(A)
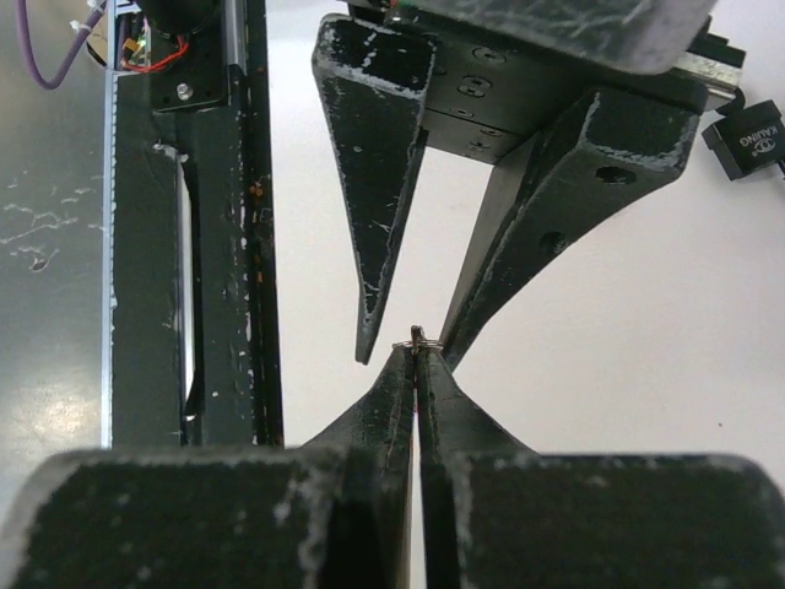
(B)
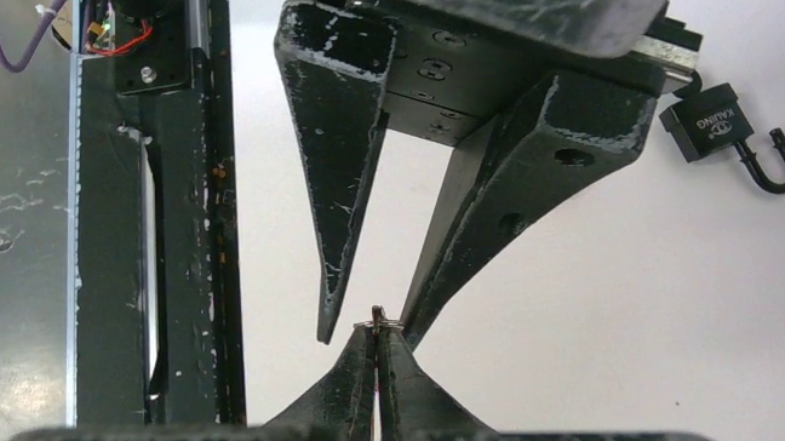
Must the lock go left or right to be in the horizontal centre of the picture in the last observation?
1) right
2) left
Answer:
2
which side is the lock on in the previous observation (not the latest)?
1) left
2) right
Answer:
2
